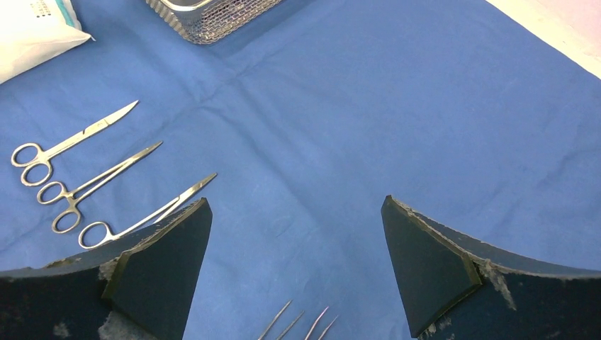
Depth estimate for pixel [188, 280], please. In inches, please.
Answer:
Approx. 4.6 in
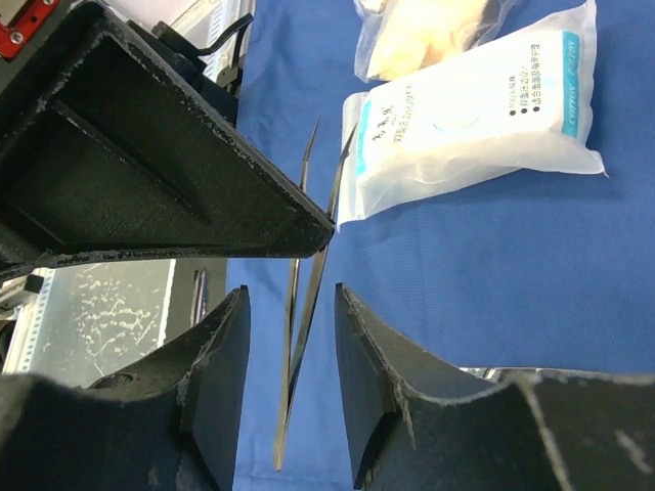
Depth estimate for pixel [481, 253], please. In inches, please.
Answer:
Approx. 10.2 in
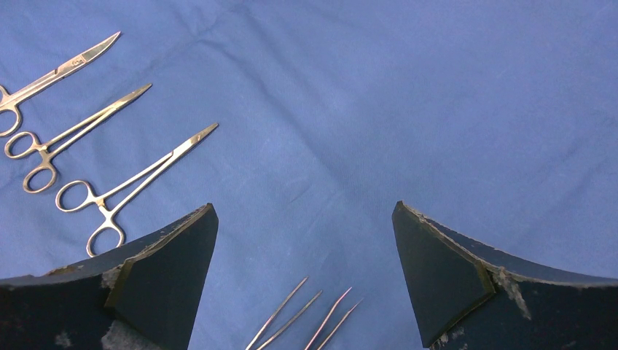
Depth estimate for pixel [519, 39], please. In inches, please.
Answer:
Approx. 11.4 in
